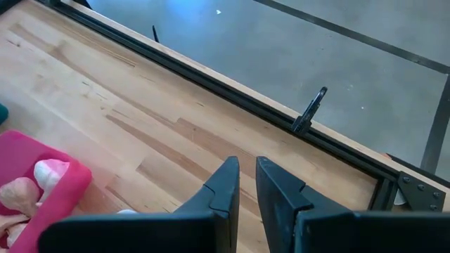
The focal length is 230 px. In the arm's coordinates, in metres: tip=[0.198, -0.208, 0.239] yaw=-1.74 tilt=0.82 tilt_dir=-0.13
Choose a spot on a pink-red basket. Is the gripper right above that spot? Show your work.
Pink-red basket: pixel (22, 150)
Going straight down, the gripper lands at: (243, 215)
Gap right in the picture: about -0.334 m
Gap up in the picture: about 0.086 m
Picture right, in the arm's axes = (cos(yaw), sin(yaw)) = (cos(-1.74), sin(-1.74)) = (-0.168, -0.986)
Picture up, in the arm's axes = (-sin(yaw), cos(yaw)) = (0.986, -0.168)
Move = gap right * picture right + gap up * picture up = -0.334 * (-0.168, -0.986) + 0.086 * (0.986, -0.168) = (0.141, 0.315) m
Target = tip + move = (0.198, -0.208) + (0.141, 0.315) = (0.339, 0.107) m
Length of the move = sqrt(0.141^2 + 0.315^2) = 0.345 m
Lined up (within 0.02 m)? 0.345 >= 0.02, so no
